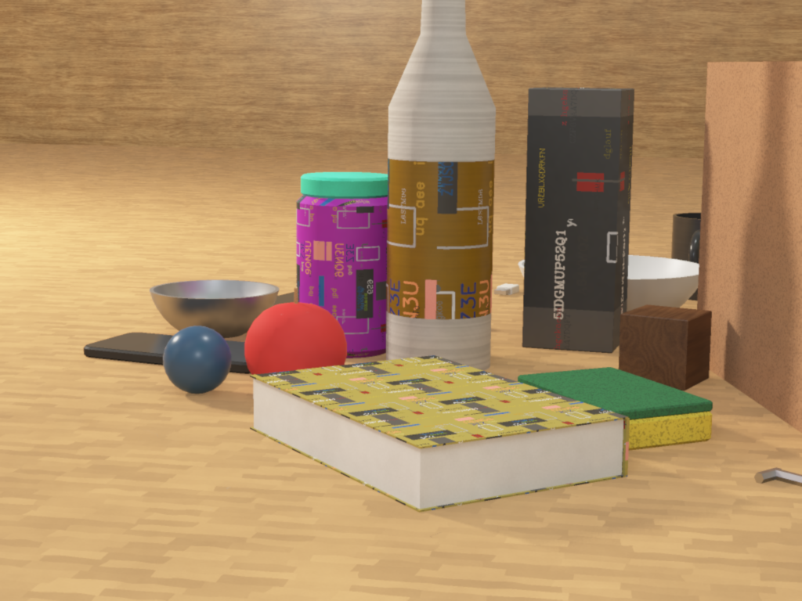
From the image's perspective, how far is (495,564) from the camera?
2.104 feet

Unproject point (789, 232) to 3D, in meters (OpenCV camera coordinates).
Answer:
(0.238, -0.041, 0.901)

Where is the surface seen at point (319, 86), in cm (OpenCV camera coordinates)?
(-21.1, -55.2, 379.5)

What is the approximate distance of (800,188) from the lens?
881 mm

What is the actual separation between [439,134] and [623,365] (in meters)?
0.203

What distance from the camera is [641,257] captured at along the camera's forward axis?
133.1cm

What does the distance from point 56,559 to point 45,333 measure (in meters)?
0.559

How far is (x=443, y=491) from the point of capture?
0.724m

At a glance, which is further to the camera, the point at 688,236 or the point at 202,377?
the point at 688,236

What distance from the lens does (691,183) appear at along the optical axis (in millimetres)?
2827

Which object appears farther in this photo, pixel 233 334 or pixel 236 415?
pixel 233 334

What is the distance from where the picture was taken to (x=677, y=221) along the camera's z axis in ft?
4.572

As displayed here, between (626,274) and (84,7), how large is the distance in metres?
2.989

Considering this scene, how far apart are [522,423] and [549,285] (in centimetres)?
38.0

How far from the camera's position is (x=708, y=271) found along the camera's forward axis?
41.98 inches

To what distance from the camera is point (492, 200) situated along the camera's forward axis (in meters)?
1.042
